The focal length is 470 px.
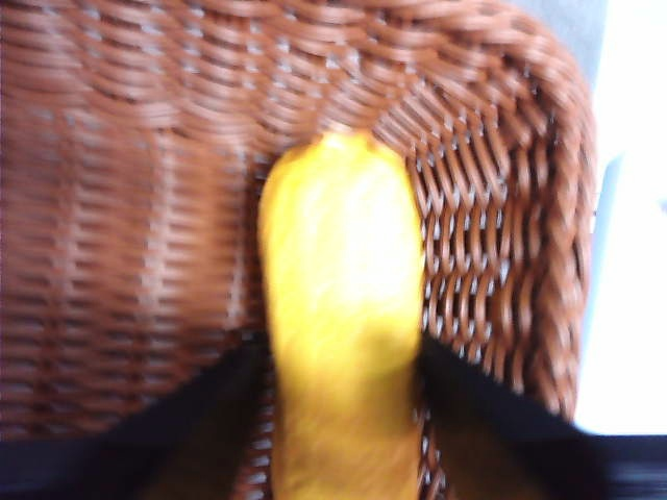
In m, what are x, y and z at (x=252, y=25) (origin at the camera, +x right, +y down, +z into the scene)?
(-0.022, -0.056, 0.119)

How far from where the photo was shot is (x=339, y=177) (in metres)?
0.114

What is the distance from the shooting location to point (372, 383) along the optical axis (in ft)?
0.367

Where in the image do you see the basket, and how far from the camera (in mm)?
(126, 208), 138 mm

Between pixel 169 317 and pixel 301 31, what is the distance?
8.8cm

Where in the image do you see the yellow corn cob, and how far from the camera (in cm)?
[343,302], 11.2 cm

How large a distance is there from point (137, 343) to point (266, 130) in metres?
0.073

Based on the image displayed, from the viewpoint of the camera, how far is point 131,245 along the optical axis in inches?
5.44

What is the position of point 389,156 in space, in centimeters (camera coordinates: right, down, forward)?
(1.3, -2.5, 12.4)

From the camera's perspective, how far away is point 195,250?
0.144 m

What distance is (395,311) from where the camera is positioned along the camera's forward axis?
0.114m

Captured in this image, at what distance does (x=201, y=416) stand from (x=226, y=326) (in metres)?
0.062

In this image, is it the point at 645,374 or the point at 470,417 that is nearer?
the point at 470,417

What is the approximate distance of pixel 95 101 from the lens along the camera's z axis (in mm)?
128

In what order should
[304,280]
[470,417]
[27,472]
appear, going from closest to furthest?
1. [27,472]
2. [470,417]
3. [304,280]

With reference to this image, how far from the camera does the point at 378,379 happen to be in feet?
0.367

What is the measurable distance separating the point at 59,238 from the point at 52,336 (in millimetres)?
28

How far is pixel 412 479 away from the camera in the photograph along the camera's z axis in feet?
0.394

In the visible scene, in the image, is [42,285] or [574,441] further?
[42,285]
